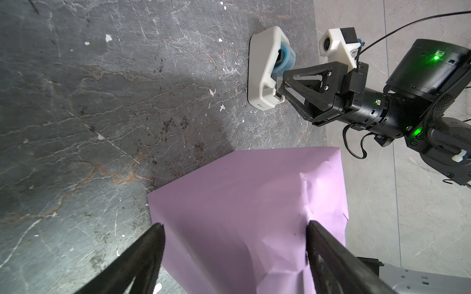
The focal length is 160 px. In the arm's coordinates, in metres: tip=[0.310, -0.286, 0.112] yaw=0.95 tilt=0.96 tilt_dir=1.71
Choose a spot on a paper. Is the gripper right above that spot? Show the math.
Paper: at (236, 211)
Going straight down, the gripper lands at: (233, 234)
Offset right in the image ≈ -0.003 m
Offset up in the image ≈ 0.013 m
Image right, in the arm's axes = (cos(yaw), sin(yaw)) = (cos(0.95), sin(0.95)) = (0.582, 0.813)
Image up, in the arm's axes = (-sin(yaw), cos(yaw)) = (-0.813, 0.582)
Move = offset right × image right + offset up × image up = -0.003 × (0.582, 0.813) + 0.013 × (-0.813, 0.582) = (-0.012, 0.005) m
Target = tip + move = (0.310, -0.286) + (-0.012, 0.005) = (0.298, -0.281) m
Length of the move = √((-0.012)² + 0.005²) = 0.013 m
Lined up (within 0.02 m)? 0.013 < 0.02, so yes
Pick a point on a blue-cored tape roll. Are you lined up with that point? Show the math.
Blue-cored tape roll: at (288, 55)
Going straight down, the gripper lands at: (233, 234)
Offset right in the image ≈ 0.156 m
Offset up in the image ≈ 0.191 m
Image right, in the arm's axes = (cos(yaw), sin(yaw)) = (cos(0.95), sin(0.95)) = (0.582, 0.813)
Image up, in the arm's axes = (-sin(yaw), cos(yaw)) = (-0.813, 0.582)
Move = offset right × image right + offset up × image up = 0.156 × (0.582, 0.813) + 0.191 × (-0.813, 0.582) = (-0.064, 0.238) m
Target = tip + move = (0.310, -0.286) + (-0.064, 0.238) = (0.246, -0.048) m
Length of the move = √((-0.064)² + 0.238²) = 0.246 m
Lined up (within 0.02 m)? 0.246 ≥ 0.02, so no
